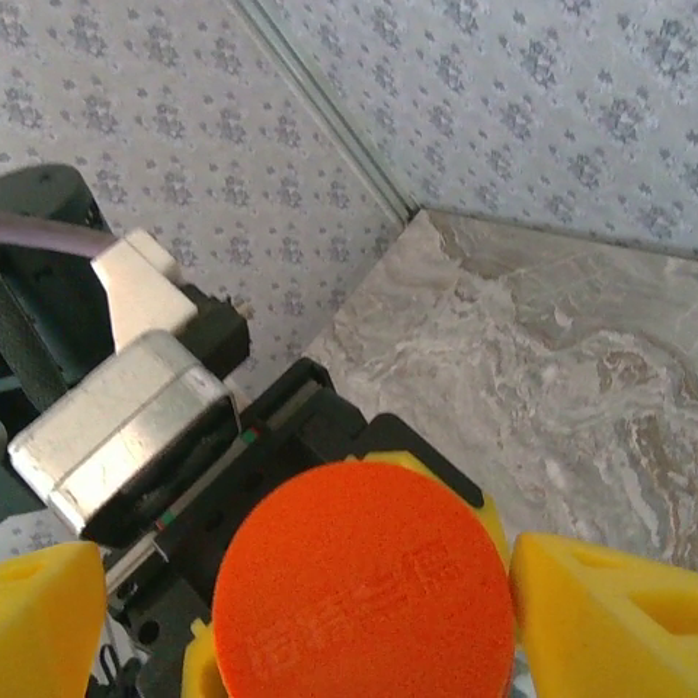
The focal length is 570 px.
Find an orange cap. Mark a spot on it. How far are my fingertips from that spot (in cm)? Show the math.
Where the fingertips would meet: at (306, 564), depth ≈ 9.3 cm
Orange cap: at (364, 583), depth ≈ 9.0 cm
Ahead = object depth - fingertip depth = 9.0 - 9.3 = -0.3 cm
Right of the fingertips ≈ 0.9 cm
Down from the fingertips ≈ 0.2 cm
Total distance = sqrt(ahead^2 + right^2 + down^2) = sqrt((-0.3)^2 + 0.9^2 + 0.2^2) = 1.0 cm
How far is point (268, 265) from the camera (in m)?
0.878
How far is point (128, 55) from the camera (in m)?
0.695
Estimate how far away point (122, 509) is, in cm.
11.8
